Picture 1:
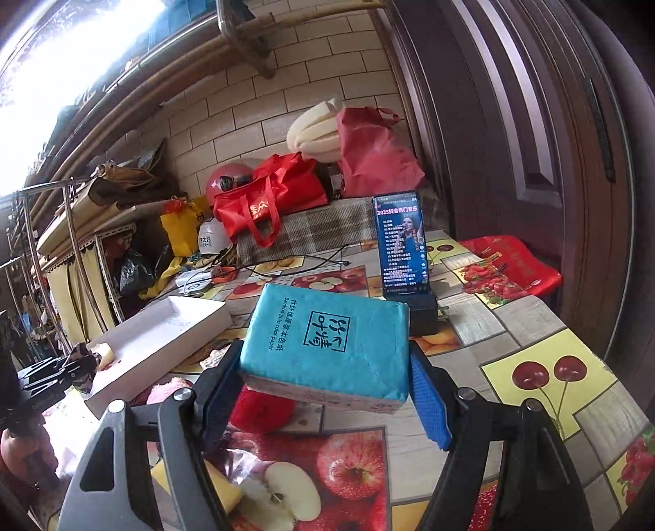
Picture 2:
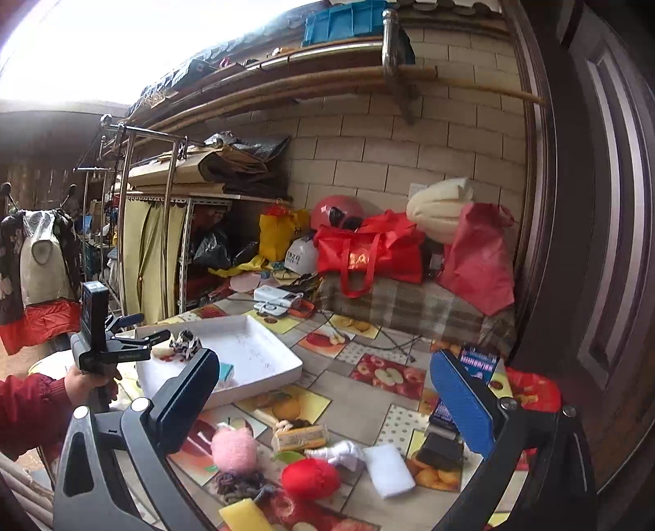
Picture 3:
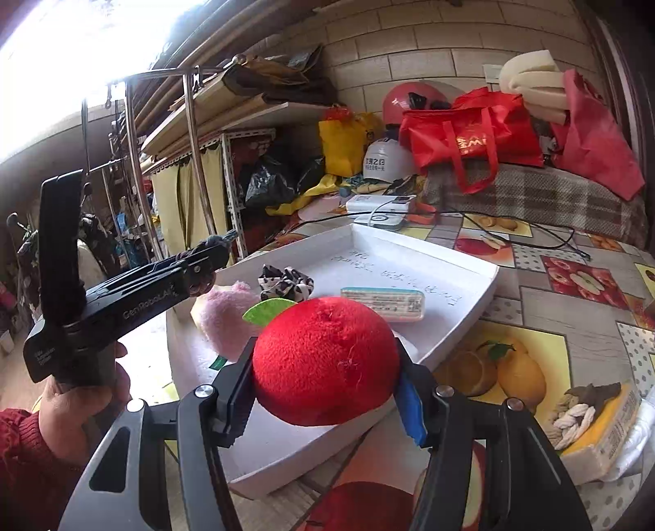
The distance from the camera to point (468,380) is 164 mm.
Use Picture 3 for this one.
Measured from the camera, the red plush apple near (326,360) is 86 mm away.
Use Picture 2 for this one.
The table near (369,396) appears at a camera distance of 451 mm.
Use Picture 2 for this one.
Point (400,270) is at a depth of 838 mm.
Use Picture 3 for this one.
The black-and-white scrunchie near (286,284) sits 241 mm from the camera.
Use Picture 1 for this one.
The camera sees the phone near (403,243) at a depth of 362 mm.
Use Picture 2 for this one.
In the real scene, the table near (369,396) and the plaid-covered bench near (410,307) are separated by 442 mm, point to point.
